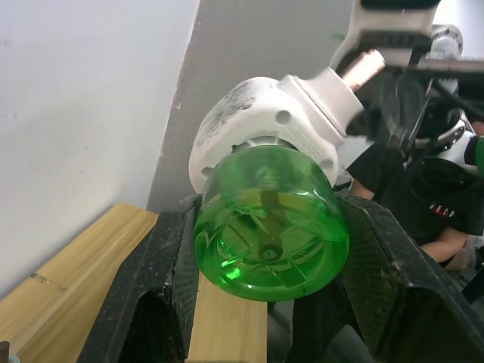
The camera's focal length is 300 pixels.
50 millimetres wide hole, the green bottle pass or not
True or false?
True
